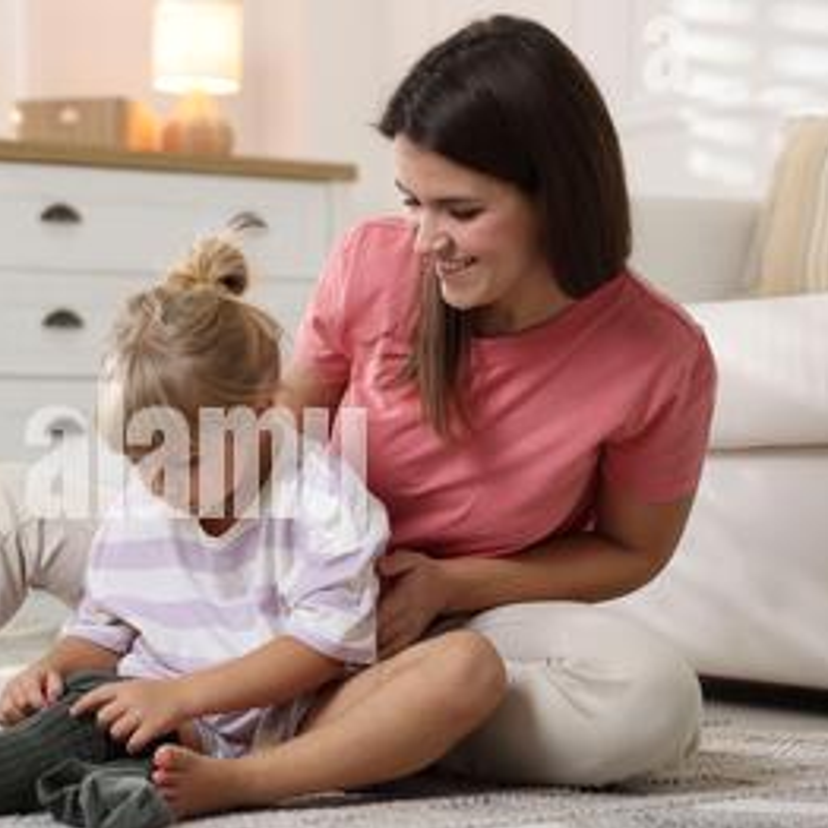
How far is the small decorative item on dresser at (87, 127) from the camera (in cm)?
315.9
